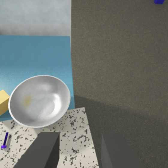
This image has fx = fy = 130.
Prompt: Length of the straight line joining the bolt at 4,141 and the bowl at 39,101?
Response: 0.127 m

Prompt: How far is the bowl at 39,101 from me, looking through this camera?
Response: 0.377 m

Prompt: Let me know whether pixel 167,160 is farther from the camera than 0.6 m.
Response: Yes

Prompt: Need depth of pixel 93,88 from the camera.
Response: 1.247 m

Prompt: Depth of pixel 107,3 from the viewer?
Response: 2.437 m

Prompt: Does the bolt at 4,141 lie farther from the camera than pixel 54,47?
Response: No

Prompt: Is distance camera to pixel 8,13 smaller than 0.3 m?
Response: No

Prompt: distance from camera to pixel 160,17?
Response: 2.270 m

